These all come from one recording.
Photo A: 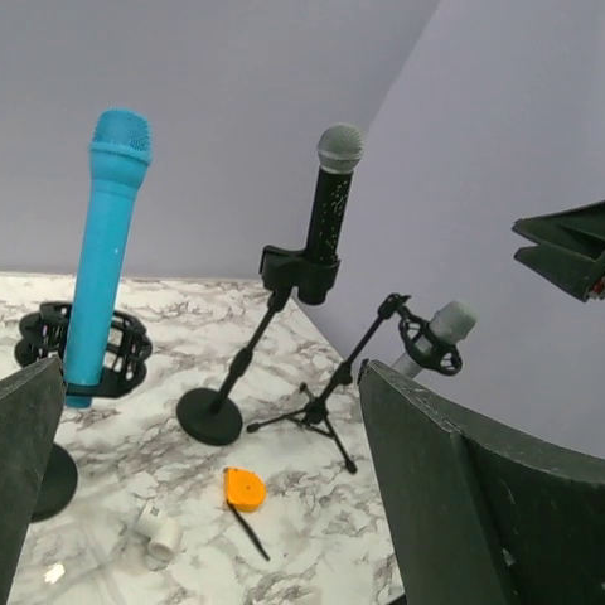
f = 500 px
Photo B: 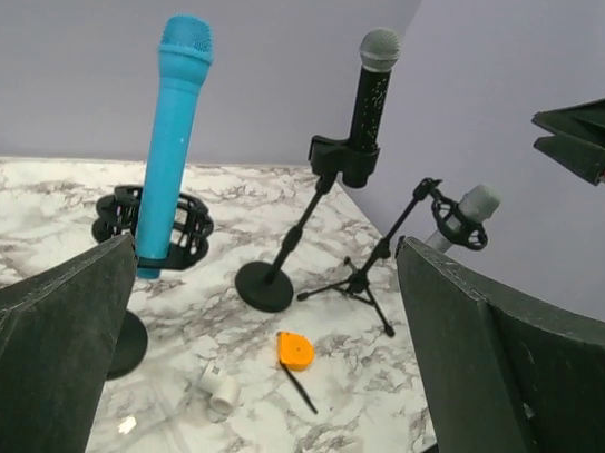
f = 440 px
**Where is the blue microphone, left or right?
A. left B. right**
A

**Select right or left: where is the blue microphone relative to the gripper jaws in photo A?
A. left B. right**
A

